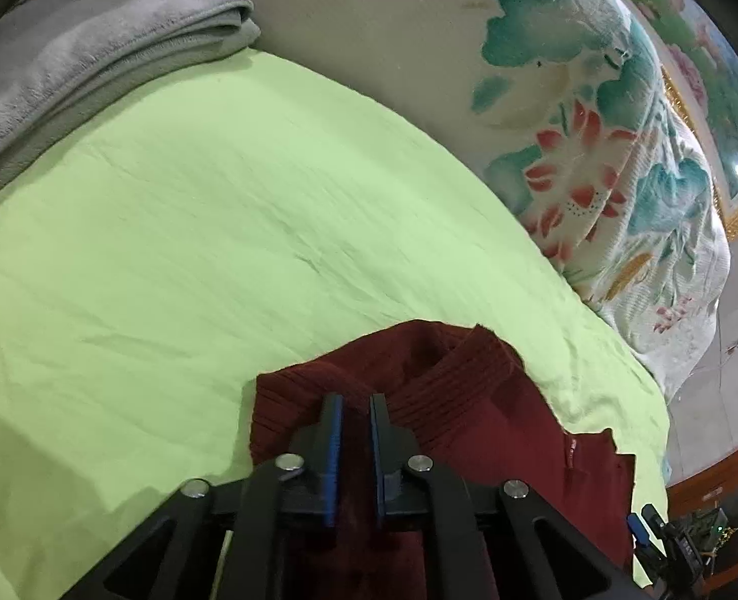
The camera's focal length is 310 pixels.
Q1. What distance is the spot at x=485, y=127 from the camera at?
A1. 301 millimetres

Q2. If you measured from the camera, how much farther would the spot at x=386, y=128 be than the spot at x=116, y=264?
A2. 171 millimetres

Q3. I'm checking: the spot at x=124, y=232 further than 60 millimetres from the camera?
A3. Yes

Q4. The spot at x=389, y=250 is how far from the camera?
A4. 221 millimetres

